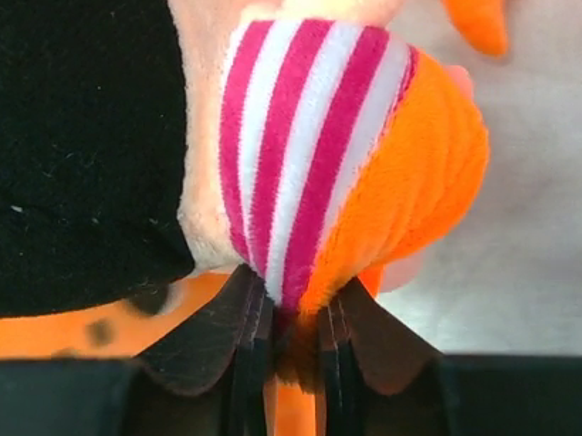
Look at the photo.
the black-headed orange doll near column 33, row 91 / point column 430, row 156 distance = 80 mm
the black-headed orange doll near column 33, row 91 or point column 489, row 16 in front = the black-headed orange doll near column 33, row 91
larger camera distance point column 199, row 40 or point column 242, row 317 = point column 199, row 40
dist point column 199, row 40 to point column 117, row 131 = 26 mm
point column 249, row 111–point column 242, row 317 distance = 41 mm
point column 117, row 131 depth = 115 mm
